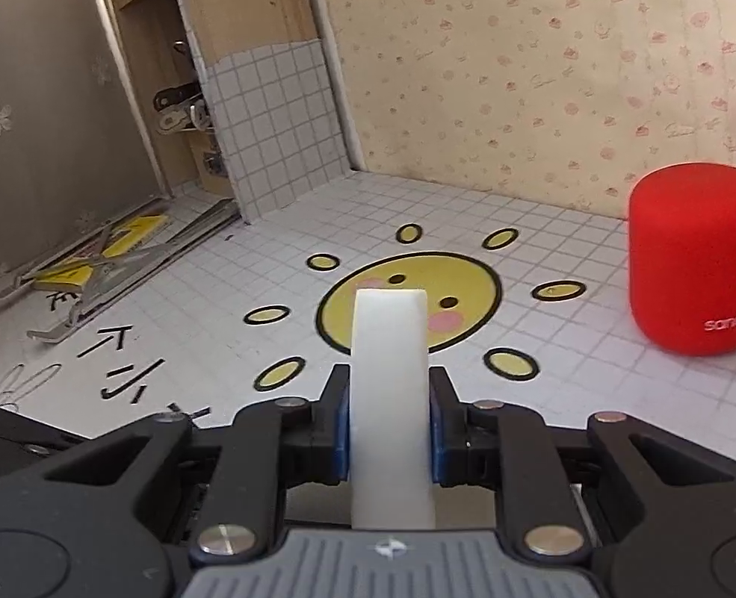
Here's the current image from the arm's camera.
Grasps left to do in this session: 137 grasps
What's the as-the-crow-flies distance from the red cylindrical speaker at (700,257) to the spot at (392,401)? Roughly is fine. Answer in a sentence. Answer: That's roughly 18cm.
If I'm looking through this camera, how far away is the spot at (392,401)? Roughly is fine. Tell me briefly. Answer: Maybe 11cm.
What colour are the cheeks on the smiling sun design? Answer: The sun's cheeks are pink.
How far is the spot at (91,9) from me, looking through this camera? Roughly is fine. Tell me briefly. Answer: Estimated at 55cm.
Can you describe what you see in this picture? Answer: Your black gripper is holding a white block upright over a white surface printed with a grid and a cartoon sun, with a red cylinder to the right, some metal items to the left and patterned wallpaper behind.
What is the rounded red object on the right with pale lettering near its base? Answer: A cylindrical speaker
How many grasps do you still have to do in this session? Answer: I still have 137 grasps left to do.
